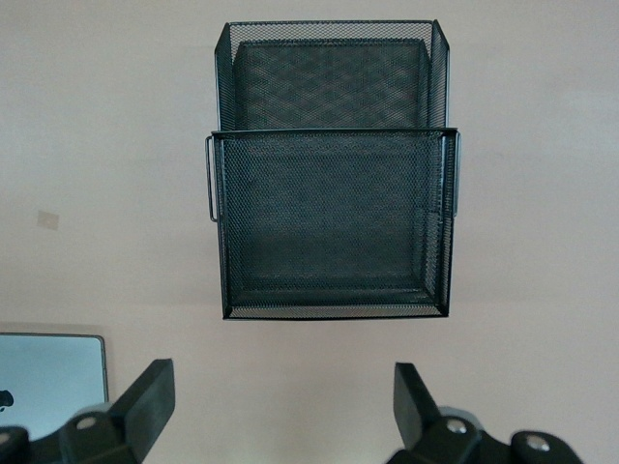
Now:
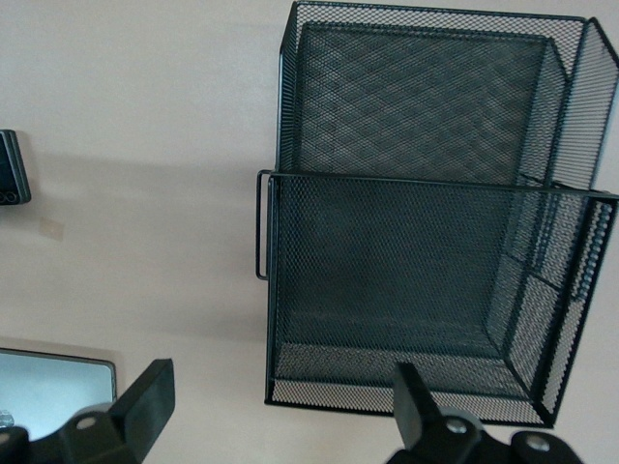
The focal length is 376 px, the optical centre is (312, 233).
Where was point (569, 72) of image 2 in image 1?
[429, 60]
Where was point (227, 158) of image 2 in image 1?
[190, 149]
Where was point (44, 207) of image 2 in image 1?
[41, 202]
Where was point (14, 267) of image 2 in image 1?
[15, 257]
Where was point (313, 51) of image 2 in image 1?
[250, 62]
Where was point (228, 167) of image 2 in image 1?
[191, 156]
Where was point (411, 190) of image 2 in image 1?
[337, 162]
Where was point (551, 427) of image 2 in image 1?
[446, 316]
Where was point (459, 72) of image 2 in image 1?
[361, 69]
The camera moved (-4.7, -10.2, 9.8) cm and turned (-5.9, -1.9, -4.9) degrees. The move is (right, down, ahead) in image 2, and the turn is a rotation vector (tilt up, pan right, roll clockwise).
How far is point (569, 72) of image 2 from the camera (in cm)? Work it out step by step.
In image 1: (429, 60)
Lens distortion: small
With the camera's turn undone = (429, 60) rotated by (5.9, 1.9, 4.9) degrees = (467, 20)
Parallax in x = 467 − 569 = -102 px
Pixels from centre = 467 − 312 = 155 px
Depth = (focal length × move right − pixels from centre × move ahead) ÷ parallax = (376 × (-4.7) − 155 × 9.8) ÷ (-102) = (-1767.2 − 1519) ÷ (-102) = -3286.2 ÷ (-102) = 32.2 cm
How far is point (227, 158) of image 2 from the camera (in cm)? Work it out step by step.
In image 1: (190, 149)
Lens distortion: small
With the camera's turn undone = (190, 149) rotated by (5.9, 1.9, 4.9) degrees = (210, 98)
Parallax in y = 98 − 158 = -60 px
Pixels from centre = 98 − 233 = -135 px
Depth = (focal length × move down − pixels from centre × move ahead) ÷ parallax = (376 × (-10.2) − (-135) × 9.8) ÷ (-60) = (-3835.2 − (-1323)) ÷ (-60) = -2512.2 ÷ (-60) = 41.9 cm
